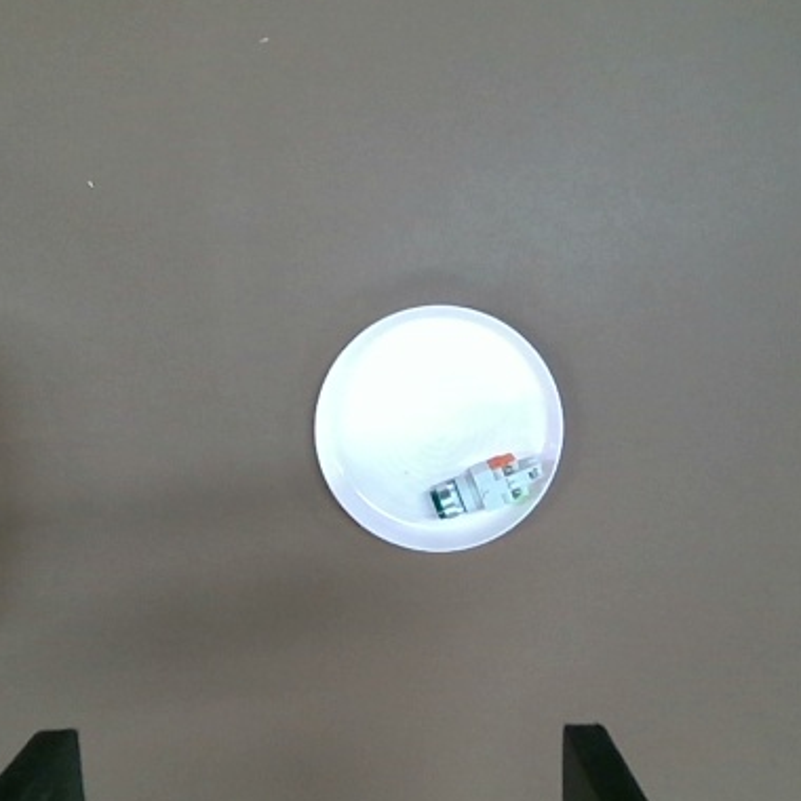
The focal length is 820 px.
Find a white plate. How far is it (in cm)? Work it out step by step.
Pixel: (439, 388)
Endpoints: (315, 428), (561, 428)
Span in the image = 561 - 315 = 246 px
Real span ≈ 18.5 cm
Distance = focal length · real span / span in the image = 820 · 18.5 / 246 = 61.7 cm
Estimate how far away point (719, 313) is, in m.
0.607
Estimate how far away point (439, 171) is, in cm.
60.2
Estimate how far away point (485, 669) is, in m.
0.648
